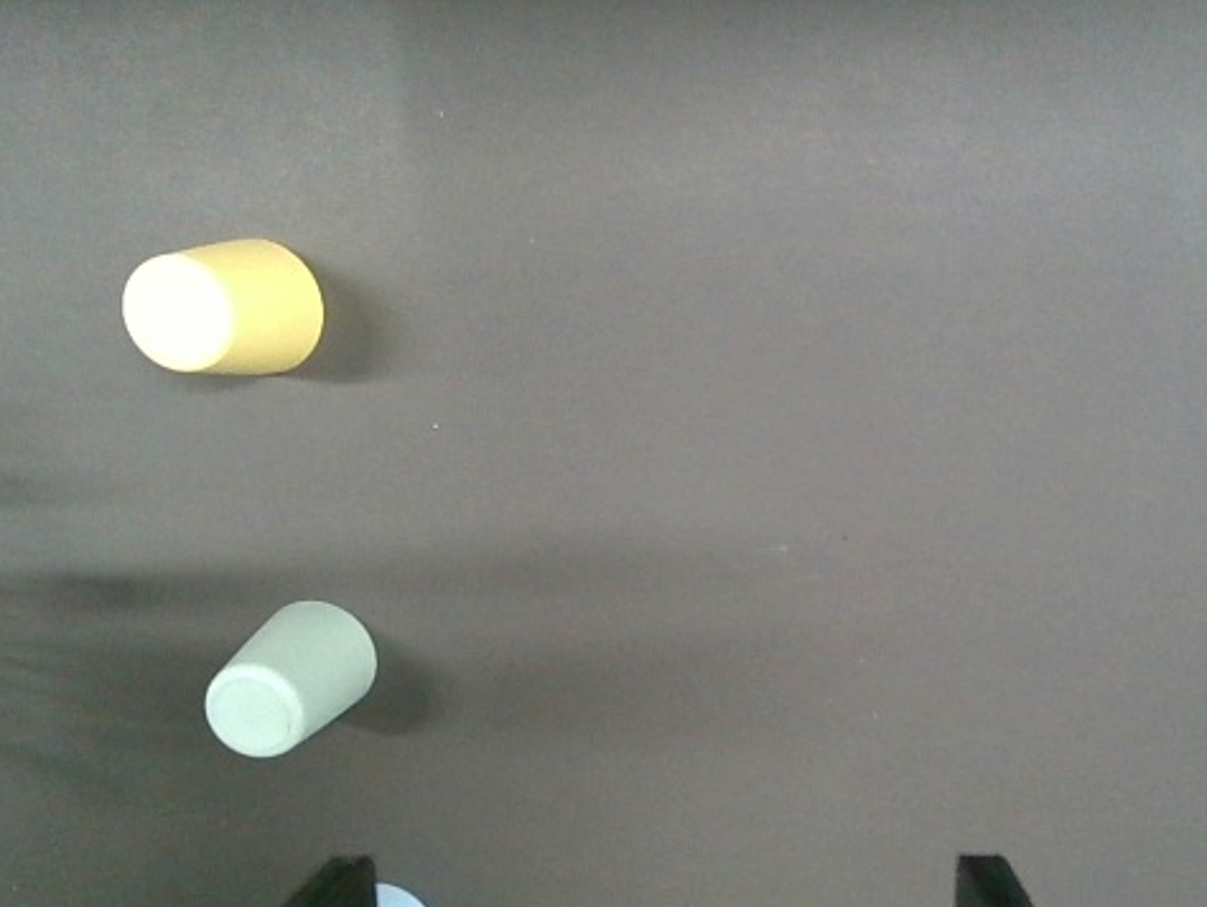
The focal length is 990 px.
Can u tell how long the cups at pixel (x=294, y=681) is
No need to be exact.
approx. 10 cm
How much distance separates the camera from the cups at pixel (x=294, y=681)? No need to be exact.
approx. 54 cm
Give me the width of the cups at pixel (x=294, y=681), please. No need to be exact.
approx. 7 cm
